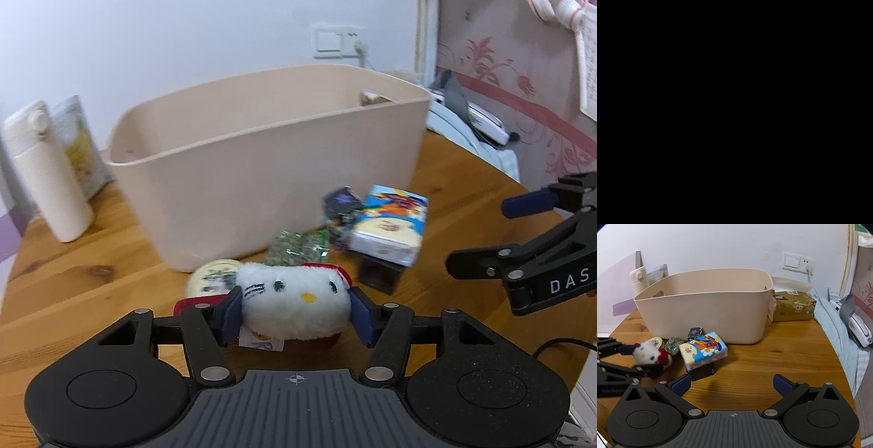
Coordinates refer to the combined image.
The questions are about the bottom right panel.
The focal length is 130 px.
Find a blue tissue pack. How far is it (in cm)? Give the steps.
Position in the image: (703, 350)
Opposite edges: (683, 358), (724, 342)
Span in the image = sqrt((724 - 683)**2 + (358 - 342)**2) = 44 px
Actual span ~ 6.5 cm
Distance = focal length * actual span / span in the image = 130 * 6.5 / 44 = 19.2 cm
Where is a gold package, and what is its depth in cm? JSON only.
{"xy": [793, 307], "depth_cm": 28.8}
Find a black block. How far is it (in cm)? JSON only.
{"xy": [703, 373], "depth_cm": 19.9}
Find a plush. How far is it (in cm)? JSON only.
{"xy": [647, 354], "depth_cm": 17.3}
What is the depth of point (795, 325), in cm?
31.2
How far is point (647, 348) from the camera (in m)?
0.18
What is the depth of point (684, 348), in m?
0.18
